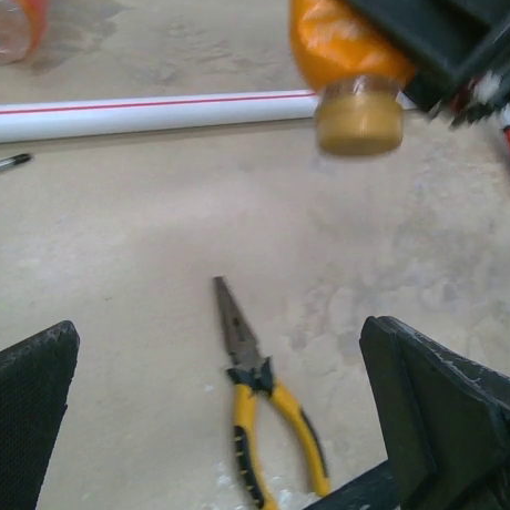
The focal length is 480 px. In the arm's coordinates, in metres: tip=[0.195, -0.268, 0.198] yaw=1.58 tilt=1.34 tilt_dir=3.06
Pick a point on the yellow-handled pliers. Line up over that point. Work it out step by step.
Yellow-handled pliers: at (251, 374)
Where the gripper would land: (127, 411)
Offset right in the image ≈ 0.078 m
Offset up in the image ≈ 0.028 m
Image right, in the arm's axes = (cos(yaw), sin(yaw)) = (cos(1.58), sin(1.58)) = (-0.009, 1.000)
Image up, in the arm's axes = (-sin(yaw), cos(yaw)) = (-1.000, -0.009)
Move = offset right * image right + offset up * image up = 0.078 * (-0.009, 1.000) + 0.028 * (-1.000, -0.009) = (-0.029, 0.078) m
Goal = tip + move = (0.195, -0.268) + (-0.029, 0.078) = (0.166, -0.190) m
Length of the move = sqrt((-0.029)^2 + 0.078^2) = 0.083 m
Lined up before moving (within 0.02 m)? 0.083 >= 0.02, so no
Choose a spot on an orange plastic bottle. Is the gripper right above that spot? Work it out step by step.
Orange plastic bottle: at (355, 69)
Where the gripper would land: (127, 411)
Offset right in the image ≈ 0.047 m
Offset up in the image ≈ 0.114 m
Image right, in the arm's axes = (cos(yaw), sin(yaw)) = (cos(1.58), sin(1.58)) = (-0.009, 1.000)
Image up, in the arm's axes = (-sin(yaw), cos(yaw)) = (-1.000, -0.009)
Move = offset right * image right + offset up * image up = 0.047 * (-0.009, 1.000) + 0.114 * (-1.000, -0.009) = (-0.114, 0.046) m
Goal = tip + move = (0.195, -0.268) + (-0.114, 0.046) = (0.081, -0.222) m
Length of the move = sqrt((-0.114)^2 + 0.046^2) = 0.123 m
Lined up (within 0.02 m)? 0.123 >= 0.02, so no
